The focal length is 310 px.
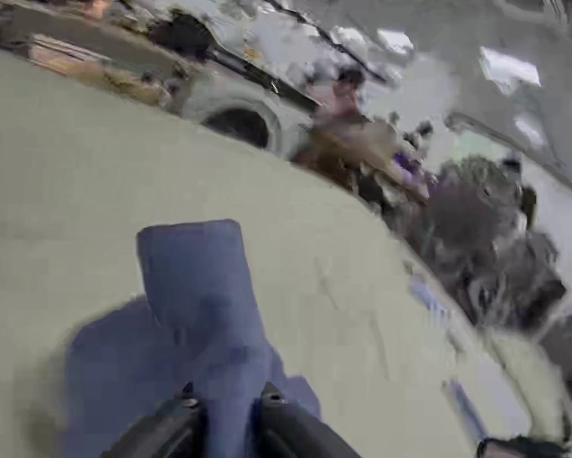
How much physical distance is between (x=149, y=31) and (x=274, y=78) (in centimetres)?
57.6

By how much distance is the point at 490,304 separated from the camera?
5.616 feet

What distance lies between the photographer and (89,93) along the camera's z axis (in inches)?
28.24

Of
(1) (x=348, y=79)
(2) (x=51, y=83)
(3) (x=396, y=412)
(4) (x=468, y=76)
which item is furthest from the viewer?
(4) (x=468, y=76)

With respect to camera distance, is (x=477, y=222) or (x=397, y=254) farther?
(x=477, y=222)

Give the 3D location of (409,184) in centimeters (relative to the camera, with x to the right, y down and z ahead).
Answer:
(77.3, -27.3, 187.9)

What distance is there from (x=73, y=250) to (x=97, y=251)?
0.027 meters

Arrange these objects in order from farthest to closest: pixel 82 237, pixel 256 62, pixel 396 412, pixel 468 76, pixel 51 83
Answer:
pixel 468 76
pixel 256 62
pixel 51 83
pixel 396 412
pixel 82 237

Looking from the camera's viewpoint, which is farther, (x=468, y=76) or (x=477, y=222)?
(x=468, y=76)

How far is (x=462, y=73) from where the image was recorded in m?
5.945

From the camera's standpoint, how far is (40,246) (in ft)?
0.808

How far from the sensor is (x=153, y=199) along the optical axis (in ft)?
1.468

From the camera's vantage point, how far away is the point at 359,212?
1.192 metres

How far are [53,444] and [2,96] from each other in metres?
0.674

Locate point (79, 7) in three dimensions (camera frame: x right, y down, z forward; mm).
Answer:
(-826, -981, 930)

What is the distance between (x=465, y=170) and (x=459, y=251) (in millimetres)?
435

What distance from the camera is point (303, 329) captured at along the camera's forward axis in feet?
1.312

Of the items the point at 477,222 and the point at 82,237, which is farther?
the point at 477,222

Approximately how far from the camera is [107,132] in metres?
0.565

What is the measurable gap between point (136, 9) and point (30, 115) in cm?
98.3

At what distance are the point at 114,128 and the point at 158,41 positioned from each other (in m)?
0.664

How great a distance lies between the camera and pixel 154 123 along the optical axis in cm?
78.4

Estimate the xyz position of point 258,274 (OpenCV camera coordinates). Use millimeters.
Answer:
(-38, 65, 446)
